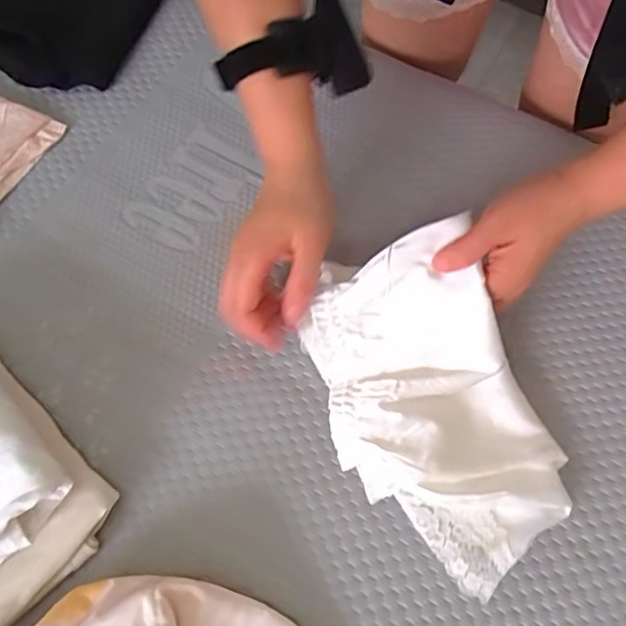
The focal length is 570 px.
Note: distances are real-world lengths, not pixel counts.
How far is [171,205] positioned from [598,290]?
0.39 metres

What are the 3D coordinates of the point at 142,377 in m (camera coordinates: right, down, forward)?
(-0.137, 0.053, 0.462)

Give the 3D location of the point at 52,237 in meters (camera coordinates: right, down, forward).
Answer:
(-0.233, -0.066, 0.519)

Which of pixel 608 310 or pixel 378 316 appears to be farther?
pixel 608 310

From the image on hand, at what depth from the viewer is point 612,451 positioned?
1.487 ft

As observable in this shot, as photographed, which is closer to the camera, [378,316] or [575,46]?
[378,316]

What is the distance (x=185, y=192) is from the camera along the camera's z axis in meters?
0.54

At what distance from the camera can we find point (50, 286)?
0.50 meters

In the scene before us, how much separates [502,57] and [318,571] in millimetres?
1242

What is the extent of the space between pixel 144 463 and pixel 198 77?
384 millimetres

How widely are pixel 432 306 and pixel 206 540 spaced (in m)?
0.24

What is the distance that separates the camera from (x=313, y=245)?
16.13 inches

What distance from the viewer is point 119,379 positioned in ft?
1.51

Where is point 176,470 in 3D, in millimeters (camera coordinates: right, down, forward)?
(-104, 122, 436)

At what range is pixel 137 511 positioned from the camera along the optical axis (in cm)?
42.1

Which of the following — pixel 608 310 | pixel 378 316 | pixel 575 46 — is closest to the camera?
pixel 378 316

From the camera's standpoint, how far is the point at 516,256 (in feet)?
1.28

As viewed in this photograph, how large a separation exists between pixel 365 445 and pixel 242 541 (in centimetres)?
11.4

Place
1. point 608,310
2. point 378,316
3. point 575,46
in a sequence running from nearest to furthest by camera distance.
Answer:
point 378,316 → point 608,310 → point 575,46

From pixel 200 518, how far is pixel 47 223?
299 millimetres

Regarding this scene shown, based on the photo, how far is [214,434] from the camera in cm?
44.8

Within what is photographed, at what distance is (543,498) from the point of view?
0.42 metres
